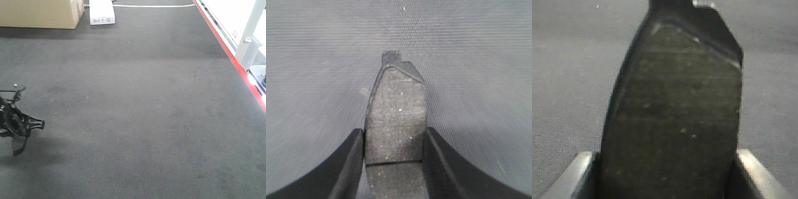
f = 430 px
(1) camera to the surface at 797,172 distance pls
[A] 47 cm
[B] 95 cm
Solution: A
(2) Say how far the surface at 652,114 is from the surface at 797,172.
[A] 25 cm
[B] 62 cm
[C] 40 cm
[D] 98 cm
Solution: C
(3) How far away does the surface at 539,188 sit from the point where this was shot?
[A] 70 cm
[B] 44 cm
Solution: B
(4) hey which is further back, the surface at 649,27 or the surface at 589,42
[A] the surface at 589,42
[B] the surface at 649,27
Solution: A
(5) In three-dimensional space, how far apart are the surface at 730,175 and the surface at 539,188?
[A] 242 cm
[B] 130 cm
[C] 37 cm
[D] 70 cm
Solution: C
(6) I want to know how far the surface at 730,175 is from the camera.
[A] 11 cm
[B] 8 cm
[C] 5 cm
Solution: A
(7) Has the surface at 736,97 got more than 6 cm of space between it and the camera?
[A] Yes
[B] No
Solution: A
